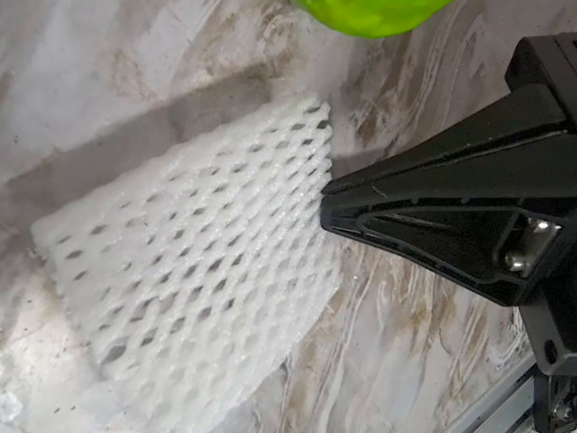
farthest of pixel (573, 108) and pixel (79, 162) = Pixel (573, 108)
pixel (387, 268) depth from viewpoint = 247mm
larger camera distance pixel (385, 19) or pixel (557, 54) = Pixel (557, 54)
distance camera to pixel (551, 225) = 161mm
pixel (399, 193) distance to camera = 173mm
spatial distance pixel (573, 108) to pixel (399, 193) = 57mm
